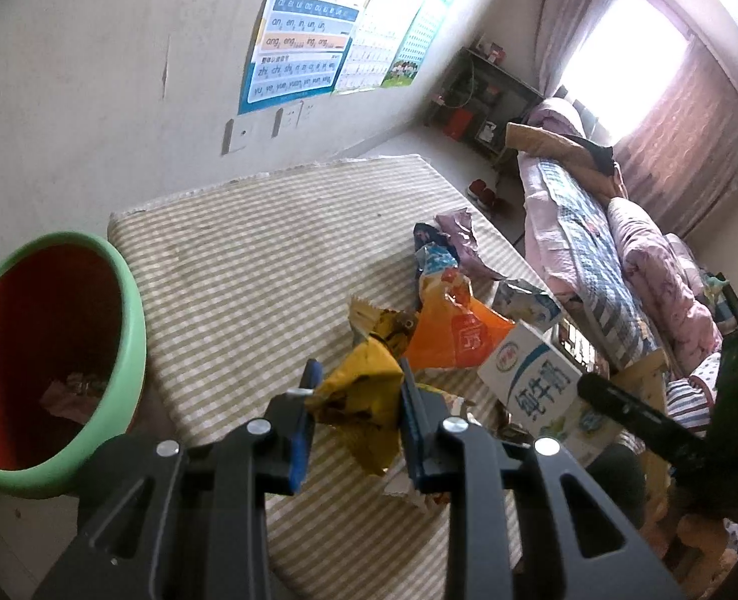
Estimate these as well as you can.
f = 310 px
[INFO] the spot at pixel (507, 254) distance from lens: 48.2 cm
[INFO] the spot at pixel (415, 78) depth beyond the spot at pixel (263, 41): 88.9 cm
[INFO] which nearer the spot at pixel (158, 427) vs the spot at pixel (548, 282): The spot at pixel (158, 427)
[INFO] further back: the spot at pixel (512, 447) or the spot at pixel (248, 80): The spot at pixel (248, 80)
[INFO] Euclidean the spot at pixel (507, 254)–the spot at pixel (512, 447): 46.6 cm
